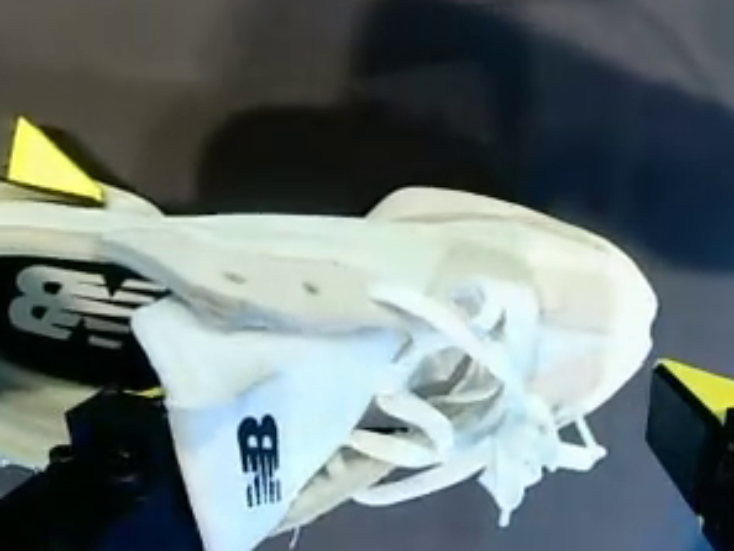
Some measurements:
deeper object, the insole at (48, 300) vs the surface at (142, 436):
insole at (48, 300)
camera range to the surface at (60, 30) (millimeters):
171
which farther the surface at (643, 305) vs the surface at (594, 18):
surface at (594, 18)
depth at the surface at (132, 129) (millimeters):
186
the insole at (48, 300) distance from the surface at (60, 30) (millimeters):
108
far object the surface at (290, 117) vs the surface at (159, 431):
surface at (290, 117)
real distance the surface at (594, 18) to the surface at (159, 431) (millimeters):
255
